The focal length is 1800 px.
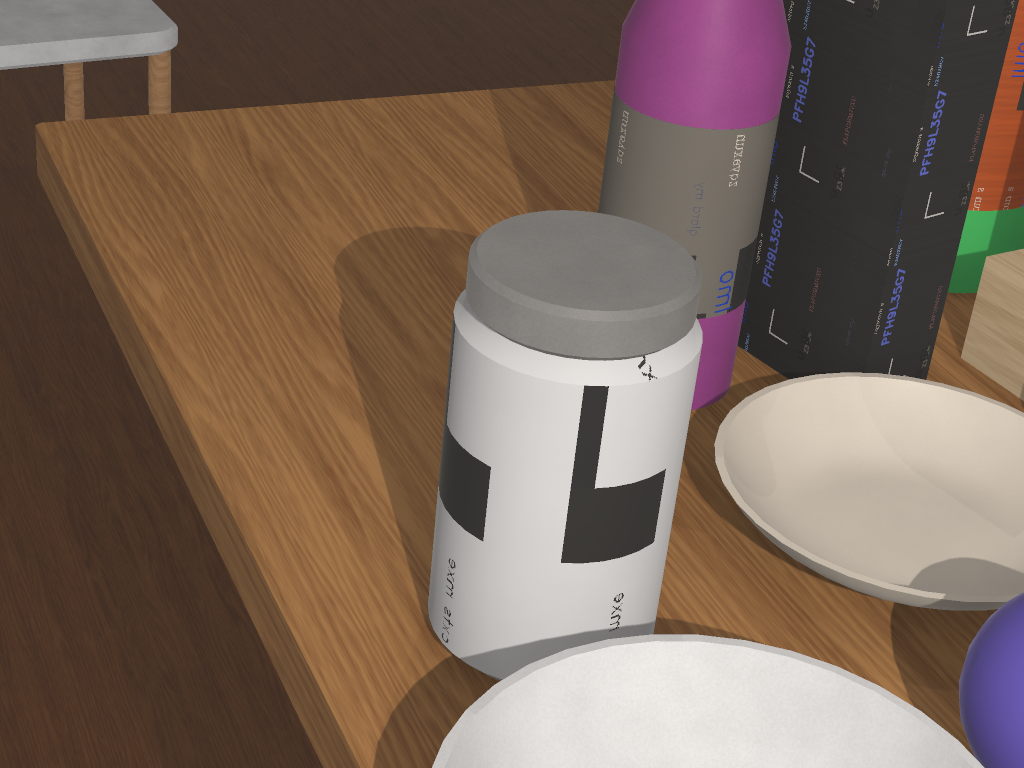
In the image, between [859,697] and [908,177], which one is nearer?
[859,697]

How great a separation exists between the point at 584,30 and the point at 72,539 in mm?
2027

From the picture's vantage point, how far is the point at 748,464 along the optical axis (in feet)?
2.061

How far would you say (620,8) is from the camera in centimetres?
392.1

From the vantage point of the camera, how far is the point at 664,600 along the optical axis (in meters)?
0.580

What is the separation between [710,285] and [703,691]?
7.86 inches

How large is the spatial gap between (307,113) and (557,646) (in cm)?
44.6

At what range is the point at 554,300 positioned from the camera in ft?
1.551

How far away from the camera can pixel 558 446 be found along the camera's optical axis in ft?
1.594

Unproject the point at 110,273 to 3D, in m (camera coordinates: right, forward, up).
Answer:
(-0.165, 0.739, 0.045)

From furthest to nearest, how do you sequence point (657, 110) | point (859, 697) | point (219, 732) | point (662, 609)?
1. point (219, 732)
2. point (657, 110)
3. point (662, 609)
4. point (859, 697)

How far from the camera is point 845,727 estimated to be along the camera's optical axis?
490 mm

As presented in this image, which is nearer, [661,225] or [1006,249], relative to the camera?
[661,225]

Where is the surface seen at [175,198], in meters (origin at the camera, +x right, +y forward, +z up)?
(-0.149, 0.800, 0.082)

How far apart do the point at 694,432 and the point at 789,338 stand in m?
0.064

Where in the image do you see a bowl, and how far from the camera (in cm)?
[885,485], 64.4 cm

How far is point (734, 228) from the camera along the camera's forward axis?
2.127ft

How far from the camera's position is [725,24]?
60.9 centimetres
